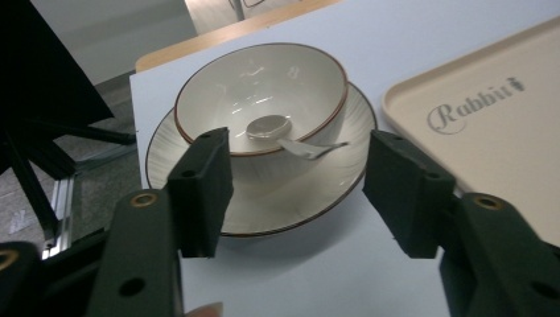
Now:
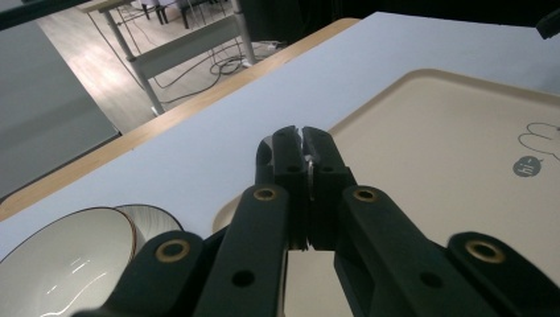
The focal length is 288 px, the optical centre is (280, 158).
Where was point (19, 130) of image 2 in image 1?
[119, 21]
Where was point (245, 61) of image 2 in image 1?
out of view
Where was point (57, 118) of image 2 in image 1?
[151, 16]
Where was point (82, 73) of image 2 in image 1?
out of view
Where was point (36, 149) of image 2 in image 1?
[130, 44]
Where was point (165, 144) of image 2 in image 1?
[306, 27]
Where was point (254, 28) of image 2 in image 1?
out of view
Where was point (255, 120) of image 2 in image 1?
[413, 17]
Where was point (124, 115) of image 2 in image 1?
[207, 29]
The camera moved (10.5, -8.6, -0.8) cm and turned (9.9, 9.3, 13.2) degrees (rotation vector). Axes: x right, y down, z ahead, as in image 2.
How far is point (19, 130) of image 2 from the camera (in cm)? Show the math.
In image 1: (119, 21)
Lens distortion: small
Corrected for the turn = (119, 21) rotated by (-9.9, -9.3, -13.2) degrees = (39, 112)
Shift in x = 39 - 19 = 20 px
Pixels from centre = 39 - 280 = -241 px
Depth = (focal length * move right - pixels from centre * move ahead) / shift = (288 * 10.5 - (-241) * (-0.8)) / 20 = (3024 - 192.8) / 20 = 2831.2 / 20 = 141.6 cm
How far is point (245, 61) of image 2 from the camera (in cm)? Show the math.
In image 1: out of view, so can't triangulate
Depth by eye ~ 222.3 cm
